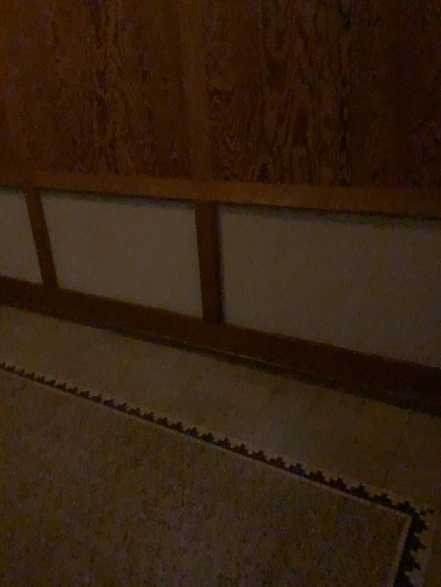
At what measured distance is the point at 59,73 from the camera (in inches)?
102

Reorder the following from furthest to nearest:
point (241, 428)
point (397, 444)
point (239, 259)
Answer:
1. point (239, 259)
2. point (241, 428)
3. point (397, 444)

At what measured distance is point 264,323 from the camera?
2518 millimetres

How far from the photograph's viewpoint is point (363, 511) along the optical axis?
5.58 feet

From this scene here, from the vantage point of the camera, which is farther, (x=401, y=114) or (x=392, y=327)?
(x=392, y=327)

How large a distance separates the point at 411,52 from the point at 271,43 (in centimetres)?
55

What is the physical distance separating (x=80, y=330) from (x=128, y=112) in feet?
4.50

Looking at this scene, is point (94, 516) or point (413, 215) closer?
point (94, 516)

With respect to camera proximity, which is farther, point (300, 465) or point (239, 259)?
point (239, 259)

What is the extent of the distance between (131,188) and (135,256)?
0.41 metres

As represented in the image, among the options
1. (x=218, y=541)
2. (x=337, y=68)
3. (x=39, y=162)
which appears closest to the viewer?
(x=218, y=541)

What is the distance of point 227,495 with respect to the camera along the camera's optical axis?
180 cm

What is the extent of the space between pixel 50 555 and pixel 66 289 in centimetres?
190

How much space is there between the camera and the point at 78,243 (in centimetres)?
305

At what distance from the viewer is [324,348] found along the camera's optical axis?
2.38 metres

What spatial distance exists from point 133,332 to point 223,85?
153cm

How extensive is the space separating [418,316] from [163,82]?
5.11ft

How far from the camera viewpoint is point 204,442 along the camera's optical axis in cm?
206

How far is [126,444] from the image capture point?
2074 mm

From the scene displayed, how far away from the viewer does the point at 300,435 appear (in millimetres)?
2064

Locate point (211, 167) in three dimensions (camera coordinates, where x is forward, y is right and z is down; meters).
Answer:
(2.33, -0.04, -0.57)

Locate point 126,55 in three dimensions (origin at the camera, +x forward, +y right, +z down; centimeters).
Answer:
(233, -44, -111)

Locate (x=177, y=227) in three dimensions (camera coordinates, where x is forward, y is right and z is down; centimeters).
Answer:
(260, -23, -32)
